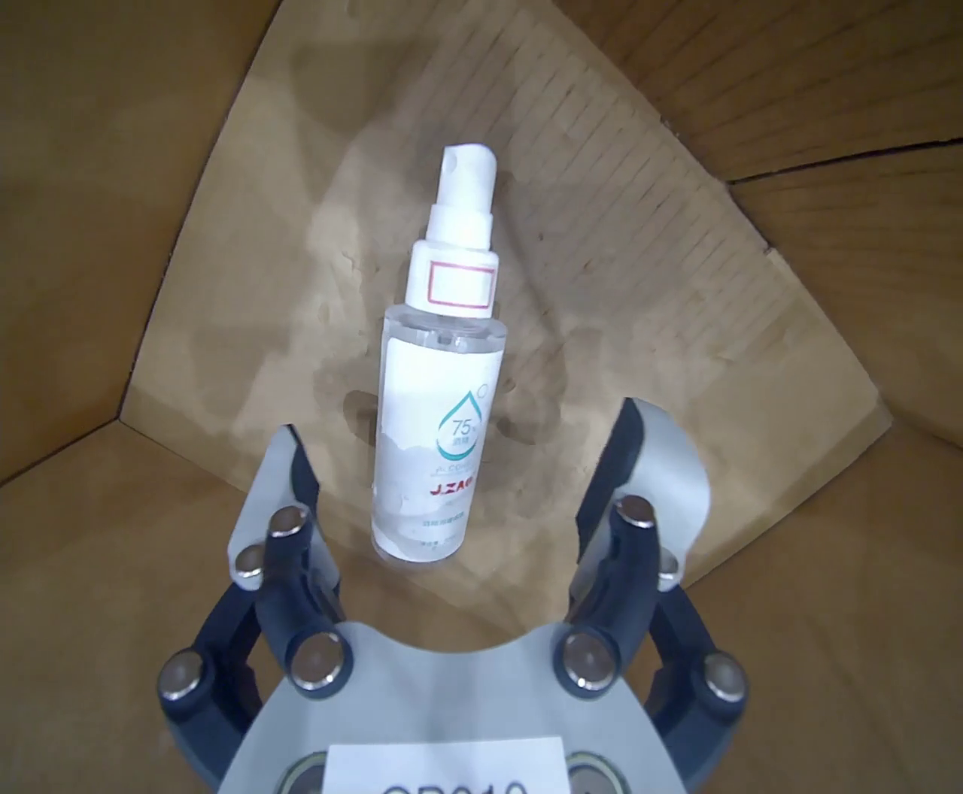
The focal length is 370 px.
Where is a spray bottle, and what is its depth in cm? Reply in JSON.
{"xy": [439, 374], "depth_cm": 10.1}
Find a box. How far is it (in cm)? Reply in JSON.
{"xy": [189, 248], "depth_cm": 12.8}
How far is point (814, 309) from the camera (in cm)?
12.9
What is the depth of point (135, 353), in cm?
14.5
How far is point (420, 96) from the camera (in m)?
0.107
